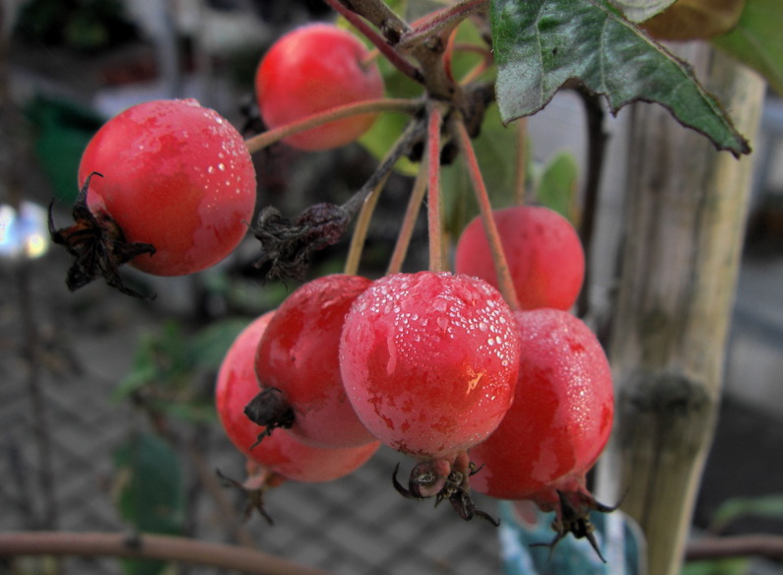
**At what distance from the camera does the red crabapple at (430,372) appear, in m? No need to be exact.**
0.13

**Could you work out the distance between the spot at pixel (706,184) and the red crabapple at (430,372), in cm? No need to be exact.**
8

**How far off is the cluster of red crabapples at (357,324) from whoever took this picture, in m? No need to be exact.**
0.14

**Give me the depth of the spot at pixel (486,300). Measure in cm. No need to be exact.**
14

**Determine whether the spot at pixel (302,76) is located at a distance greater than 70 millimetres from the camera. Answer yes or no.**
yes

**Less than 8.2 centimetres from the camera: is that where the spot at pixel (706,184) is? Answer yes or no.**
no

